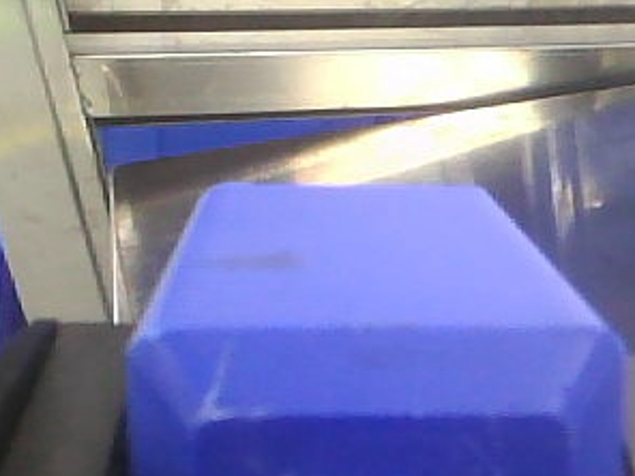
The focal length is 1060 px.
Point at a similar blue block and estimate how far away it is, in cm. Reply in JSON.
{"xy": [378, 393], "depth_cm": 7.8}
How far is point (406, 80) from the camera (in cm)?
63.8
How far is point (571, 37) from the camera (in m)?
0.665
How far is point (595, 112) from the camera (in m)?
0.647
